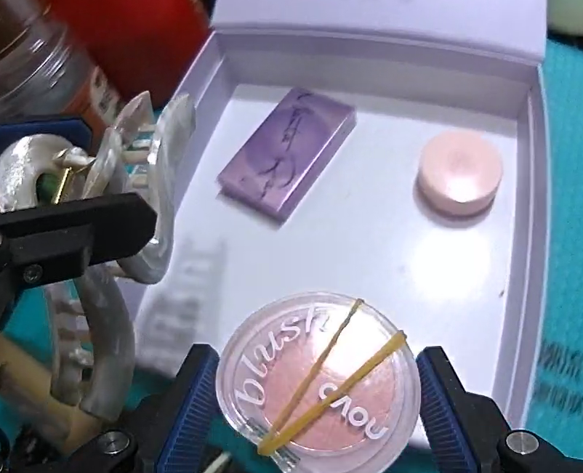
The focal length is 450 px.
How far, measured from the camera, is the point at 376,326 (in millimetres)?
118

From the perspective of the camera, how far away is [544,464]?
0.065 metres

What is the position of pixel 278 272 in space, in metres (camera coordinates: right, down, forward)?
(-0.008, 0.021, 0.262)

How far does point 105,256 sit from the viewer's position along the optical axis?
0.113 meters

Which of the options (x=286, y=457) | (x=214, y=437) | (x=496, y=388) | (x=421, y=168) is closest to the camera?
(x=286, y=457)

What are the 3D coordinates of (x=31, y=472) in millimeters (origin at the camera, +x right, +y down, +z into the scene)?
(-53, 47, 70)

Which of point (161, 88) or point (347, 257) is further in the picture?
point (161, 88)

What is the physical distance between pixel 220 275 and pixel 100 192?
154mm

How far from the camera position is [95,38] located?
27.4 centimetres

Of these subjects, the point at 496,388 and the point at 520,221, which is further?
the point at 520,221

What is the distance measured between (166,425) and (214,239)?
19.9 centimetres

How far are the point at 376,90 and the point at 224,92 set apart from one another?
0.112 meters

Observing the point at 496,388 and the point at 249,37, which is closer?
the point at 496,388

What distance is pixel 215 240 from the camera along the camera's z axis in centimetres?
27.9

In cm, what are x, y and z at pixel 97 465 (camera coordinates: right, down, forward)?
(-3.7, 4.3, 7.1)

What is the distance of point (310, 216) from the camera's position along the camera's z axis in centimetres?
27.4

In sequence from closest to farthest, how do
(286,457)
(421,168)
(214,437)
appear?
1. (286,457)
2. (214,437)
3. (421,168)

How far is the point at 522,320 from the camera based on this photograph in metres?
0.191

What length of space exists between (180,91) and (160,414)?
230 millimetres

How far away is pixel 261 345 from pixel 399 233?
0.159m

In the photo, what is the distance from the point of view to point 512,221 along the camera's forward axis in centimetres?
24.5

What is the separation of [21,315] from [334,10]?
310 mm

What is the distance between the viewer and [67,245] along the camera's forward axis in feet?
0.318
